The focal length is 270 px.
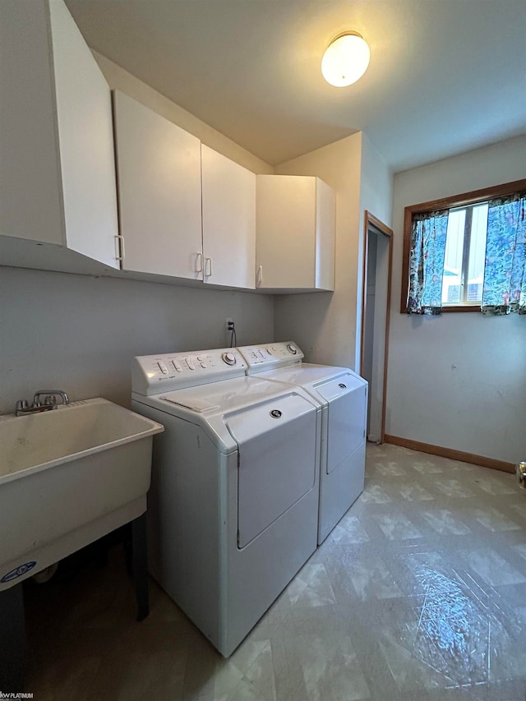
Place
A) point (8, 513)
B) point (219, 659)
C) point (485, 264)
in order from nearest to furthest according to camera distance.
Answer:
point (8, 513) → point (219, 659) → point (485, 264)

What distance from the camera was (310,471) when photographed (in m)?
1.43

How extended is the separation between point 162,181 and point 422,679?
7.78ft

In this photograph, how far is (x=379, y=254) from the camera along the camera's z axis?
280 cm

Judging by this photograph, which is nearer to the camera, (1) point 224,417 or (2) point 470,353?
(1) point 224,417

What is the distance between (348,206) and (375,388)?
1793 millimetres

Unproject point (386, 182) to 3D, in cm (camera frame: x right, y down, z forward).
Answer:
(114, -154, 253)

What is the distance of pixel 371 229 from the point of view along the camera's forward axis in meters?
2.47

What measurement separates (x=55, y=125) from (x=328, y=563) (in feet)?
7.28

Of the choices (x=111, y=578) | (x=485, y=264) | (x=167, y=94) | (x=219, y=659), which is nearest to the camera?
(x=219, y=659)

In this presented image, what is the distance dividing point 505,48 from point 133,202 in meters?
2.02

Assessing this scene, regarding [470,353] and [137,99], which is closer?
[137,99]

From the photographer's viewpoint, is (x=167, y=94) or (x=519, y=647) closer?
(x=519, y=647)

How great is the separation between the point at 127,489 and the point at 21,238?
917 millimetres

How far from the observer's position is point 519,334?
2227 millimetres

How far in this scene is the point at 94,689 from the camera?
3.18ft

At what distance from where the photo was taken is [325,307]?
233 centimetres

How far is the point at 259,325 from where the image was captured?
2562mm

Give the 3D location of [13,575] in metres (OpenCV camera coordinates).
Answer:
(-0.75, 0.68, 0.83)

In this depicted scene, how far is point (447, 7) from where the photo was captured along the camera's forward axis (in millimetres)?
1203

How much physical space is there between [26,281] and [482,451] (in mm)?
3511

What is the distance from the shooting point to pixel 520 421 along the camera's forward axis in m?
2.28

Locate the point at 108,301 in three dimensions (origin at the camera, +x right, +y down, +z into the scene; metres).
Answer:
(-0.88, -0.28, 1.55)
